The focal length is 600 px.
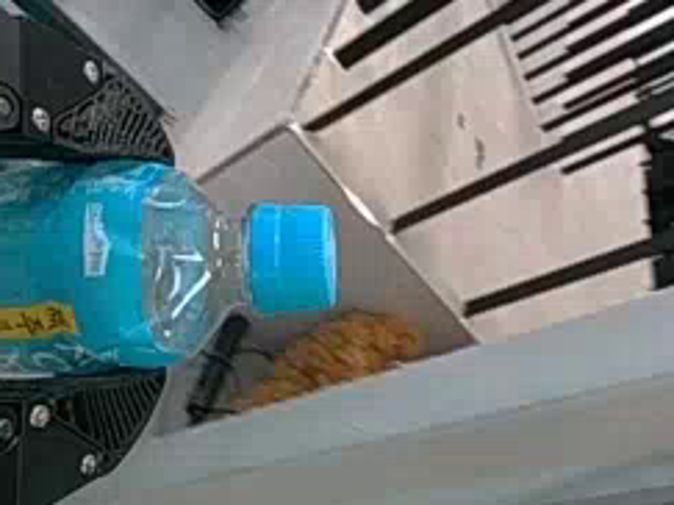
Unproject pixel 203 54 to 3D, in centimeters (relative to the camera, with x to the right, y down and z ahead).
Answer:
(-41.1, -61.7, 189.9)

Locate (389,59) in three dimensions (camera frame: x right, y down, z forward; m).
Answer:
(0.135, -0.487, 1.524)

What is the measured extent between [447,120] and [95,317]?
1720 millimetres

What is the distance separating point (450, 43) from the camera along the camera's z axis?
1.003m

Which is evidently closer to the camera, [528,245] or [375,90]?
[375,90]

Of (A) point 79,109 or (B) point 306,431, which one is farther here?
(B) point 306,431

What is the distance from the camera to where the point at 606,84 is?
131.60 inches

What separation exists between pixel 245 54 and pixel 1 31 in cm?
165.4

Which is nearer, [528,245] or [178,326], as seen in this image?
[178,326]

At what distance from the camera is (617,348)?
22.4cm

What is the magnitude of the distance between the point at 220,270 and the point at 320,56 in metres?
1.157

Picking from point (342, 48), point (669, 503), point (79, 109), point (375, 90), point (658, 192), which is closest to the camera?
point (79, 109)

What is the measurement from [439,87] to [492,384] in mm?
1692

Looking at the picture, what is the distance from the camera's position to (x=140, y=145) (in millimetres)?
171

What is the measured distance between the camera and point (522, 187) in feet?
7.008

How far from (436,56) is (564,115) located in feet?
7.964

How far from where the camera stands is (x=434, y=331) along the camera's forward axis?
1355mm

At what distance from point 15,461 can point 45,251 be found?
0.167 ft

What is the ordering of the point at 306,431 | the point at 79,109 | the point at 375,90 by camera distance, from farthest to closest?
the point at 375,90, the point at 306,431, the point at 79,109

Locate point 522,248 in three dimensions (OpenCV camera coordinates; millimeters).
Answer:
(591, -13, 1890)

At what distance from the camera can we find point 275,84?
1291 millimetres

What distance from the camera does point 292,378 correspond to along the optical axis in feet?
4.160

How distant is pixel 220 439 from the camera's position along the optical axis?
0.349 metres
